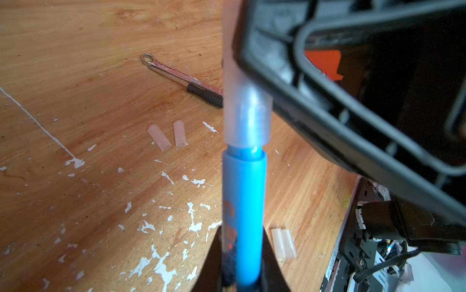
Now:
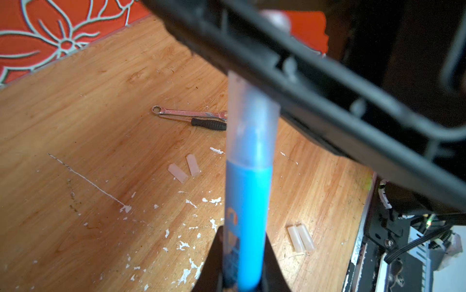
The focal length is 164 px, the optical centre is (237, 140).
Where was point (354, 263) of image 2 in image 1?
[328, 278]
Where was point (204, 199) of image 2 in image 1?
[184, 177]
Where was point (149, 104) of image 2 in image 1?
[139, 50]
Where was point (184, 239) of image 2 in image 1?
[150, 219]
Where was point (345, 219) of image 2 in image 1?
[325, 231]
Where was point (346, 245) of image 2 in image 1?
[323, 259]
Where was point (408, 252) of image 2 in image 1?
[373, 274]
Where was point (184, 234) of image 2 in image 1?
[151, 213]
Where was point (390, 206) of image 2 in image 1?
[364, 227]
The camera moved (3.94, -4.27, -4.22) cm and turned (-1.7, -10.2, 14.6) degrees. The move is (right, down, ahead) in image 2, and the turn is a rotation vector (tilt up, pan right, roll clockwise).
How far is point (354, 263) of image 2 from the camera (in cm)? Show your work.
Same point in image 1: (328, 278)
Lens distortion: small, but non-square pixels can throw off triangulation
Estimated depth ≈ 27.8 cm
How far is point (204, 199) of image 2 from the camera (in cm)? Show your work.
Same point in image 1: (184, 177)
Lens distortion: small
With the camera's turn undone = (184, 177) rotated by (1.7, 10.2, -14.6) degrees = (225, 179)
Disparity in x = 225 − 204 = 21 px
Pixels from centre = 225 − 237 = -12 px
Depth = (focal length × move right − pixels from centre × move ahead) ÷ disparity = (164 × 3.94 − (-12) × (-4.22)) ÷ 21 = (646.16 − 50.64) ÷ 21 = 595.52 ÷ 21 = 28.4 cm
